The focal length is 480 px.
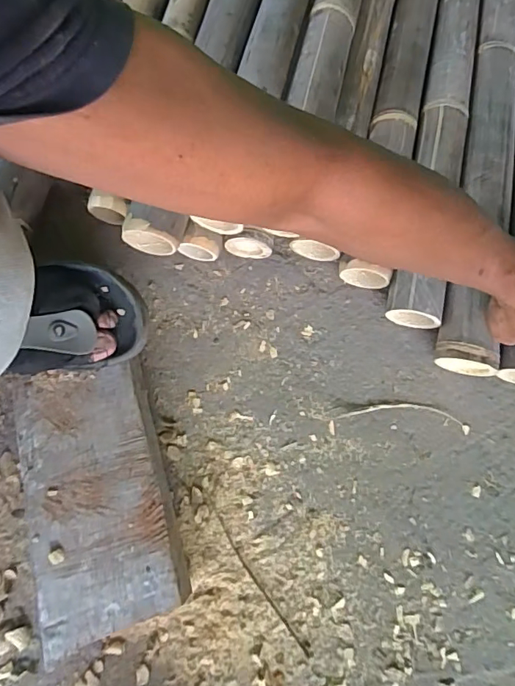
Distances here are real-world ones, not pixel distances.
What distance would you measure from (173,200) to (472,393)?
1.586 ft

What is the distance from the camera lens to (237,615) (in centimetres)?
54.2

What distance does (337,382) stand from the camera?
0.575 meters

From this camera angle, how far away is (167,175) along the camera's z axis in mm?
184

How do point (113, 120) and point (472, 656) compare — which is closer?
point (113, 120)

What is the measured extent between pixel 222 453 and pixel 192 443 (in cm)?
3.5

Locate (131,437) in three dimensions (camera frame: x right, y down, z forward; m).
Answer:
(-0.122, 0.084, 0.513)

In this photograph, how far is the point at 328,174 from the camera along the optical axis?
9.04 inches

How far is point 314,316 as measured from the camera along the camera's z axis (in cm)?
58.9

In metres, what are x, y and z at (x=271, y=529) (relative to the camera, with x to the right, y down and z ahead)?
(0.017, 0.182, 0.553)

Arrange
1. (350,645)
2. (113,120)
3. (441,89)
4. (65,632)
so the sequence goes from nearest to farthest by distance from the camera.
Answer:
(113,120) → (65,632) → (350,645) → (441,89)

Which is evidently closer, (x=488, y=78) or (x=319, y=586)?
(x=319, y=586)

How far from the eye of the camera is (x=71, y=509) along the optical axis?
50.4cm

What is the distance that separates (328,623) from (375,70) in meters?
0.658

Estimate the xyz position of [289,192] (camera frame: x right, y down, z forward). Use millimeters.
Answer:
(16, -75, 225)

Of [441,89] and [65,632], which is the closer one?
[65,632]

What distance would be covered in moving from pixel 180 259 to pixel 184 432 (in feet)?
0.670

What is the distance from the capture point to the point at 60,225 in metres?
0.594

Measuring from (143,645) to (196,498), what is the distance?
0.429ft

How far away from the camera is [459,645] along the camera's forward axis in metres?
0.531

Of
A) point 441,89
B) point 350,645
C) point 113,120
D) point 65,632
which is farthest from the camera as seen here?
point 441,89

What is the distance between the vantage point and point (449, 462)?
0.560m

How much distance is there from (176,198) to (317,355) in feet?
1.316
